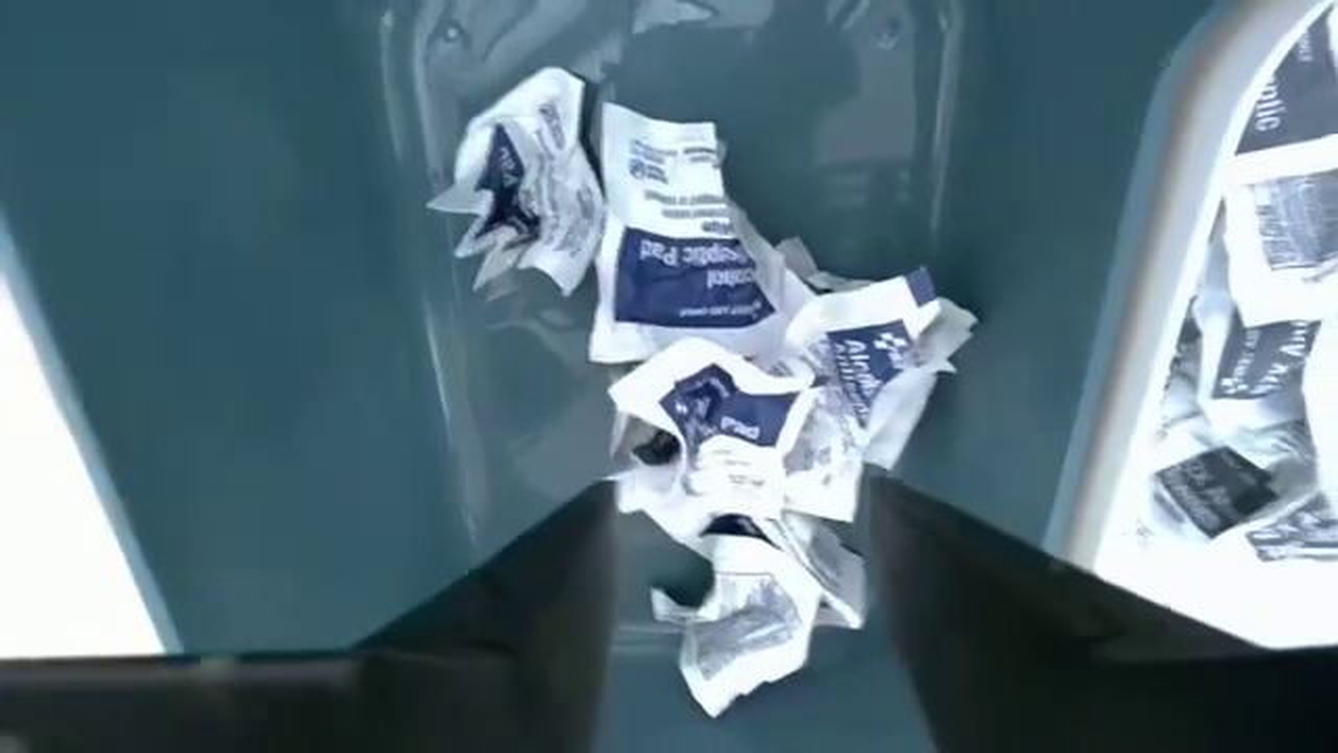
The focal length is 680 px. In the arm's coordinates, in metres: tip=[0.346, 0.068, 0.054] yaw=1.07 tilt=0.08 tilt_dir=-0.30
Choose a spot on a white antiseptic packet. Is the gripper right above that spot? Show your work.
White antiseptic packet: at (732, 408)
Spot straight below the gripper: (726, 433)
Offset right in the picture ≈ 0.002 m
Offset up in the picture ≈ 0.005 m
Picture right, in the arm's axes = (cos(yaw), sin(yaw)) = (cos(1.07), sin(1.07)) = (0.480, 0.877)
Picture up, in the arm's axes = (-sin(yaw), cos(yaw)) = (-0.877, 0.480)
Move = offset right × picture right + offset up × picture up = 0.002 × (0.480, 0.877) + 0.005 × (-0.877, 0.480) = (-0.003, 0.004) m
New position = tip + move = (0.346, 0.068) + (-0.003, 0.004) = (0.343, 0.072) m
Length of the move = √((-0.003)² + 0.004²) = 0.005 m
Lined up (within 0.02 m)? 0.005 < 0.02, so yes
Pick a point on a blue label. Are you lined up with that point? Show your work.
Blue label: at (684, 275)
Spot straight below the gripper: (726, 433)
Offset right in the picture ≈ -0.008 m
Offset up in the picture ≈ 0.029 m
Picture right, in the arm's axes = (cos(yaw), sin(yaw)) = (cos(1.07), sin(1.07)) = (0.480, 0.877)
Picture up, in the arm's axes = (-sin(yaw), cos(yaw)) = (-0.877, 0.480)
Move = offset right × picture right + offset up × picture up = -0.008 × (0.480, 0.877) + 0.029 × (-0.877, 0.480) = (-0.029, 0.007) m
New position = tip + move = (0.346, 0.068) + (-0.029, 0.007) = (0.317, 0.075) m
Length of the move = √((-0.029)² + 0.007²) = 0.030 m
Lined up (within 0.02 m)? 0.030 ≥ 0.02, so no
